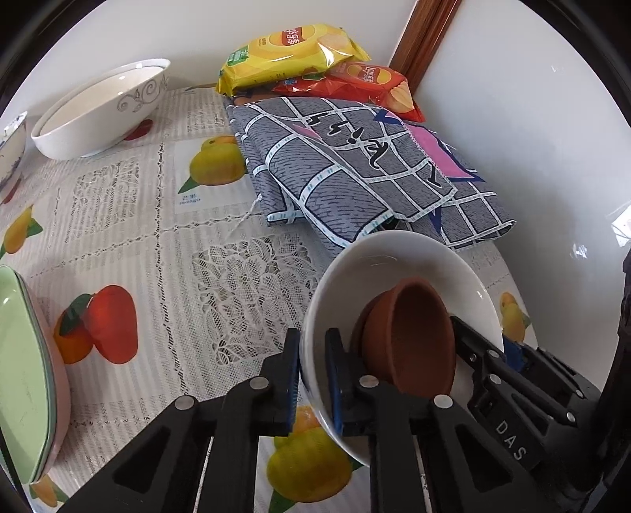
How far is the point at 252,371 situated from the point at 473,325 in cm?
13.8

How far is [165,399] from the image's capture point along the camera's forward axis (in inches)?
4.24

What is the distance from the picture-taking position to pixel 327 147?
0.17 metres

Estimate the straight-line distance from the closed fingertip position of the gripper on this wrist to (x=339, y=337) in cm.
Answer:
3.3

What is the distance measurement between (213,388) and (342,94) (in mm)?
335

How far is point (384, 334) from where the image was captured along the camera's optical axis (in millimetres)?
90

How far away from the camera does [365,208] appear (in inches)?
4.70

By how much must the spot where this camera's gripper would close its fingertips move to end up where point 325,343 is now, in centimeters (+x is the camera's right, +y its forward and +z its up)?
(0.6, -3.1, 0.6)

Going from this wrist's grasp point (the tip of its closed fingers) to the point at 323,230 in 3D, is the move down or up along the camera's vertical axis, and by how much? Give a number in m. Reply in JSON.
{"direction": "up", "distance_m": 0.059}

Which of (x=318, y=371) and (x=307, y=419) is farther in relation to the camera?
(x=307, y=419)

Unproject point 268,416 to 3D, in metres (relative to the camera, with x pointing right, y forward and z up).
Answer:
(-0.014, 0.067, -0.045)

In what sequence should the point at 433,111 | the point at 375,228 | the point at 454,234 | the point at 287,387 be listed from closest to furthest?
the point at 287,387, the point at 375,228, the point at 454,234, the point at 433,111

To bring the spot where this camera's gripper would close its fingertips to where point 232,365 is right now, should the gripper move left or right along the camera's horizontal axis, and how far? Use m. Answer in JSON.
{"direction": "left", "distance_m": 0.045}

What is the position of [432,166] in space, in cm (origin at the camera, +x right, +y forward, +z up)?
(12.5, 21.2, 11.2)

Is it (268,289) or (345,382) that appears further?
(268,289)

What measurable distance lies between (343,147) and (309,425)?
0.21 metres

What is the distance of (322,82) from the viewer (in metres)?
0.24

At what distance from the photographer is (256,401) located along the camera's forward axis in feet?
0.23

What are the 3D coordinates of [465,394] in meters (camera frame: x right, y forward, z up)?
(0.093, 0.113, -0.072)

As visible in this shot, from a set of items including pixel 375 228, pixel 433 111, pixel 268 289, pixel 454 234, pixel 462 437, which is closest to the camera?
pixel 462 437

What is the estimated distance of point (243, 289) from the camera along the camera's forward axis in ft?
0.49

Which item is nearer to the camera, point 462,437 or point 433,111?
point 462,437

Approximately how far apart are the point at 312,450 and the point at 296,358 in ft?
0.24

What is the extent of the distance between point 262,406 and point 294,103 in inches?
9.38

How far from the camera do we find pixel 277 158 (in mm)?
143

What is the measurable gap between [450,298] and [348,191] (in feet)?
0.30

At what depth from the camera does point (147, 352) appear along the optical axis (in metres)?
0.12
